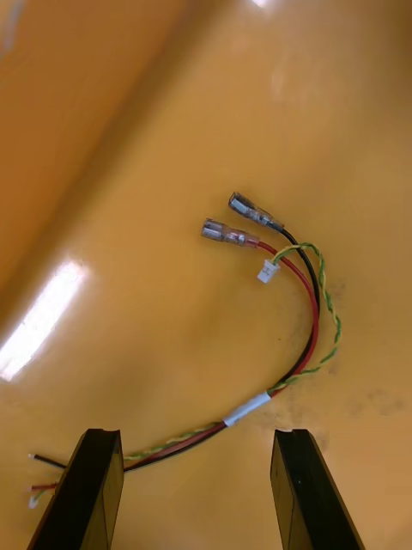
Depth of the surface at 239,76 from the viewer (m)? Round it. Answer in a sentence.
The camera sees the surface at 239,76 at a depth of 0.12 m.
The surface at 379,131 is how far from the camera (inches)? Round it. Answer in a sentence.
In camera coordinates, the surface at 379,131 has a depth of 5 in.
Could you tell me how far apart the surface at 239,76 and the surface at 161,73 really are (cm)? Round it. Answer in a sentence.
The distance of the surface at 239,76 from the surface at 161,73 is about 3 cm.
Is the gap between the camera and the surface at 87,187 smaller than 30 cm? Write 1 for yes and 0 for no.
1
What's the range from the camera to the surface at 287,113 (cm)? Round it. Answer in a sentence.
From the viewpoint of this photo, the surface at 287,113 is 12 cm away.
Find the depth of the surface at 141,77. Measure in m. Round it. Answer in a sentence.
The camera sees the surface at 141,77 at a depth of 0.12 m.
